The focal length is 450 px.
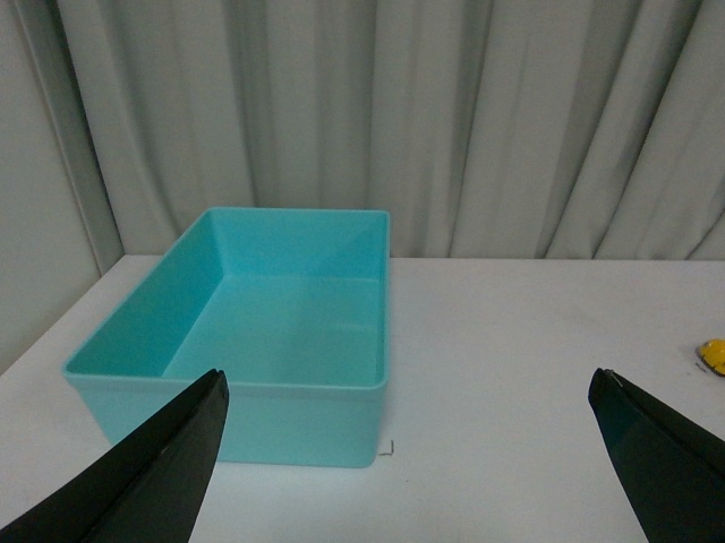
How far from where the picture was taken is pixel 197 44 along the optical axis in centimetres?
51.9

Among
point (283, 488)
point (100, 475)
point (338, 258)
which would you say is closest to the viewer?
point (100, 475)

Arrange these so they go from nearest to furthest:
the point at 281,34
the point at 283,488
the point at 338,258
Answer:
the point at 283,488 < the point at 281,34 < the point at 338,258

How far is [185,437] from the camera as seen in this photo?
80 millimetres

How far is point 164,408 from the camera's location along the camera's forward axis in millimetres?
84

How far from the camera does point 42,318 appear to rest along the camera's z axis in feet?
1.737

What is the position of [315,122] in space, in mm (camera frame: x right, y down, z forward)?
(-59, -196, 568)

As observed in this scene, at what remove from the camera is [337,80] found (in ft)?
1.817

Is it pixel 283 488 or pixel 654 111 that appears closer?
pixel 283 488

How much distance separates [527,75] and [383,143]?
190 millimetres

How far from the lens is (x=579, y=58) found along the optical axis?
528mm

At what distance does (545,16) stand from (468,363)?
40.0cm

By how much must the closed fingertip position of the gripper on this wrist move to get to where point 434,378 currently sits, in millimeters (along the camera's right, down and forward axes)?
(66, 83, 367)

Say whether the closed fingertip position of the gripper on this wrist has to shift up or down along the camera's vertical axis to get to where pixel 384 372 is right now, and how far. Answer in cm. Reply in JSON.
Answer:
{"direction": "down", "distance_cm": 4.7}

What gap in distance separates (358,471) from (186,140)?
0.460 m

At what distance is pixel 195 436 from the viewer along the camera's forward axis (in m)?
0.084

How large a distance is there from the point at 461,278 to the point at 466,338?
6.11 inches

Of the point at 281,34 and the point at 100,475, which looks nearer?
the point at 100,475

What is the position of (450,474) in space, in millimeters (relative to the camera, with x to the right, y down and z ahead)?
(73, 163, 373)

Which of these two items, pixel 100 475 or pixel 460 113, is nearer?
pixel 100 475

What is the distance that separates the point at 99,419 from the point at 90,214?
13.79 inches

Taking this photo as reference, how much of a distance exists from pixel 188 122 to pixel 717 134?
26.61 inches

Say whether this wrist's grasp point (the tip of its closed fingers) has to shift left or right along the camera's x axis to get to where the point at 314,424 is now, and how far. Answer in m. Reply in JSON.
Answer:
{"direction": "left", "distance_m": 0.045}

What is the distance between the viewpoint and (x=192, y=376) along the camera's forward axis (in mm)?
461

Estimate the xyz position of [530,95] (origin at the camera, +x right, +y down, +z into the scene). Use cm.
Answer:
(20.7, -22.5, 55.2)

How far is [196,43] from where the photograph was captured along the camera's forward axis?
0.518 metres

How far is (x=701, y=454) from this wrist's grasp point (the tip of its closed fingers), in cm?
5.5
